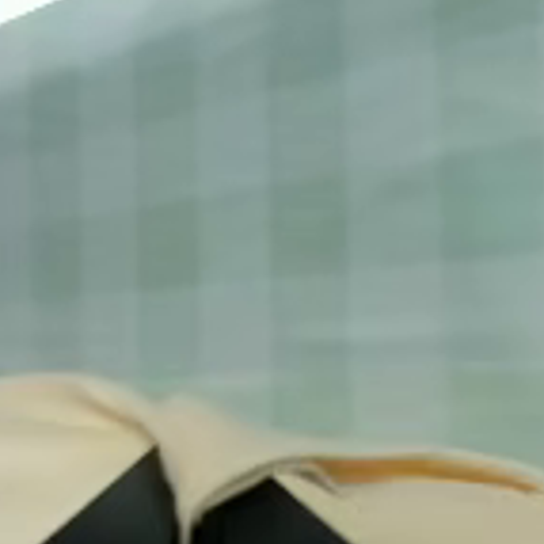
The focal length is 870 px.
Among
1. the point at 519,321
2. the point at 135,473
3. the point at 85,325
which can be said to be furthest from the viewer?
the point at 85,325

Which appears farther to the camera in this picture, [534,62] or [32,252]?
[32,252]

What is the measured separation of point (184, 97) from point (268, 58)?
0.161 ft

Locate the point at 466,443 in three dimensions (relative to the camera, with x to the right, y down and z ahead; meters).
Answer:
(0.072, 0.064, 0.332)

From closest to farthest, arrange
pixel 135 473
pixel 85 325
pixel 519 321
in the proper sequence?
pixel 135 473
pixel 519 321
pixel 85 325

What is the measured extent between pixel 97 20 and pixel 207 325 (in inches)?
7.07

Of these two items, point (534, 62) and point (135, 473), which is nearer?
point (135, 473)

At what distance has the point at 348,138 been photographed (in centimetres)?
37.1

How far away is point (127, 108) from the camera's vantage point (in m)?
0.442

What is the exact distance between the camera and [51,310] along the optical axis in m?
0.464

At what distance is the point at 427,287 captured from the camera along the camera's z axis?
1.136ft

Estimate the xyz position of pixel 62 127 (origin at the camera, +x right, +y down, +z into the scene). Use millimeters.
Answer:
(-114, -79, 469)

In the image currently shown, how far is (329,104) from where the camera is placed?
14.85 inches

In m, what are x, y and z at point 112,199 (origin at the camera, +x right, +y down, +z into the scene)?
(-0.082, -0.037, 0.444)

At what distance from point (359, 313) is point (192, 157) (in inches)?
4.60

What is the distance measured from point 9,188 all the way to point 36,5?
10.5cm

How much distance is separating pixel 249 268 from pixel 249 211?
2.6 cm

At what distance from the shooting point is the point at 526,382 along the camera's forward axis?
322mm

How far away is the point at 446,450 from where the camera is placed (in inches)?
13.24

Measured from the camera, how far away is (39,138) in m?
0.479

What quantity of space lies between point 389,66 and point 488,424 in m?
0.147

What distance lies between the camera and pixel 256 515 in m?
0.147

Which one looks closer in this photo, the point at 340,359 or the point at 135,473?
the point at 135,473
